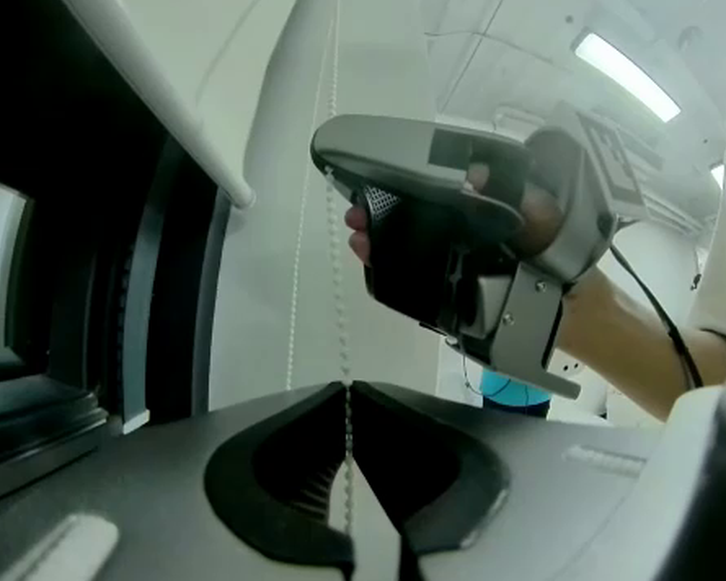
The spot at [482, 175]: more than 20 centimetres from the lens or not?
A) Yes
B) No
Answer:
B) No
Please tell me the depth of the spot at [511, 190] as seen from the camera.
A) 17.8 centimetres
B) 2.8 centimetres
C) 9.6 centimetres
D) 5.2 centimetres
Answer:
C) 9.6 centimetres
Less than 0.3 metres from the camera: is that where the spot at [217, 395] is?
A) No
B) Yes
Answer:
B) Yes
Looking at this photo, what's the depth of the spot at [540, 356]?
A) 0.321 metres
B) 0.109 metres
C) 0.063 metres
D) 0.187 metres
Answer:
B) 0.109 metres
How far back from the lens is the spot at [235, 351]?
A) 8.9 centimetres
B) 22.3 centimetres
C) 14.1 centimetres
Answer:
B) 22.3 centimetres
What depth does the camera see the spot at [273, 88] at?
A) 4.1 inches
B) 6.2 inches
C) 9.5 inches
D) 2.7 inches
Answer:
C) 9.5 inches
